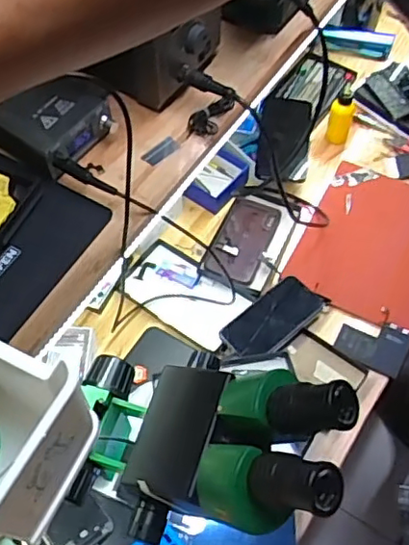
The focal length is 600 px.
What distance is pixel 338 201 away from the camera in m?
0.898

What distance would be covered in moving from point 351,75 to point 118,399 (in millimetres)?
687

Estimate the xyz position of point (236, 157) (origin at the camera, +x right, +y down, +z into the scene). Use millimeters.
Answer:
(47, -173, 920)

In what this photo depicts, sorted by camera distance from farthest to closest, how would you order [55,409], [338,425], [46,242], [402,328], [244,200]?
[244,200], [402,328], [46,242], [338,425], [55,409]

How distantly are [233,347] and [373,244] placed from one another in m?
0.265

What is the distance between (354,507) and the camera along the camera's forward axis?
1.318 m

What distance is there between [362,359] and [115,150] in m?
0.415

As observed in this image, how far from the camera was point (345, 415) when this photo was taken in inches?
16.32

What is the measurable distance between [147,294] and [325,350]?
25.7 cm

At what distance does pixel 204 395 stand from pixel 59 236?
197 millimetres

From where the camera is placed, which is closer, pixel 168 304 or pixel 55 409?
pixel 55 409

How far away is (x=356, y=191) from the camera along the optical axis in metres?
0.902

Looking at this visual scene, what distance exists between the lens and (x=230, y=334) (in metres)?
0.777

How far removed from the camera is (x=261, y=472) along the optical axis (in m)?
0.418

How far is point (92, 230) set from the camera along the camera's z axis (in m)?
0.553

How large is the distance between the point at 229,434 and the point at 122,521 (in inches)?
10.87

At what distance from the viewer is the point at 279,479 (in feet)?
1.333

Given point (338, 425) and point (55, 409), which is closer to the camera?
point (55, 409)

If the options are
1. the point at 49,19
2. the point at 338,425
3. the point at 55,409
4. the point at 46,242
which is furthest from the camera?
the point at 46,242

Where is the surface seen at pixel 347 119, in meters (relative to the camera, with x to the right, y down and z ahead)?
(0.217, -0.231, 0.936)

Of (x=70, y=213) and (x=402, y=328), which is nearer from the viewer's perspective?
(x=70, y=213)

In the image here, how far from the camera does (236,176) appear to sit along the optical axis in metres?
0.914

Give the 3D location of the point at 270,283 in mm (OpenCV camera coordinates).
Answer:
(90, 16, 821)
